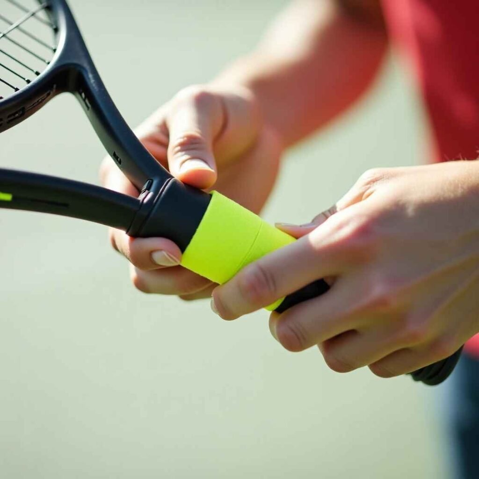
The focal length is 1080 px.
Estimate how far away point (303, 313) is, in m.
0.446
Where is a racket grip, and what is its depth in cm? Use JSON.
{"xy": [252, 243], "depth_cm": 44.7}
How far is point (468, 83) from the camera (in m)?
0.583
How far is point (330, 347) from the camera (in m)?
0.461
